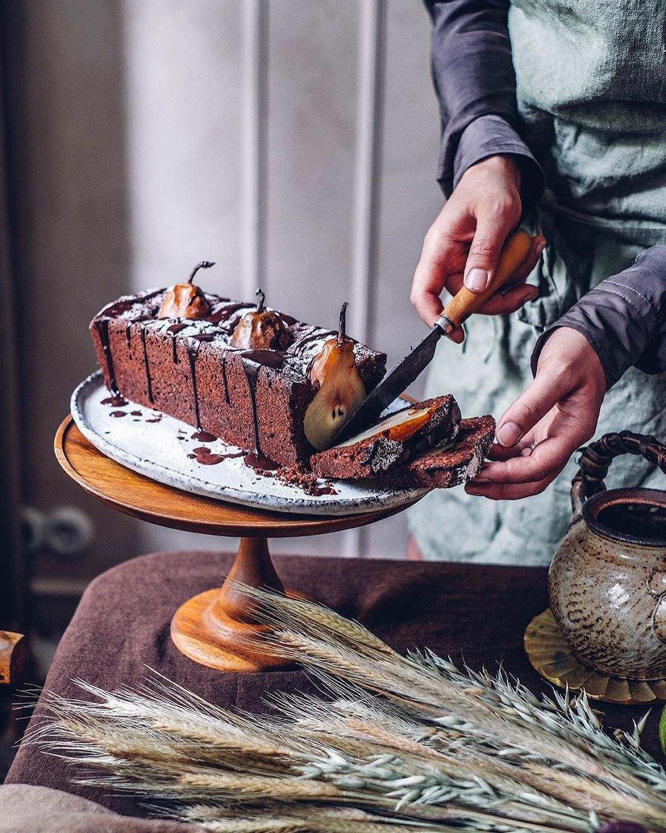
the chocolate loaf cake at column 222, row 366 - width (cm):
11.0
object width the poached pear at column 333, row 388 (cm):
4.3
est. distance the poached pear at column 333, row 388 to the white ceramic plate at column 201, row 478 (cm):
12.6
the poached pear at column 333, row 388 length estimate (cm):
11.3
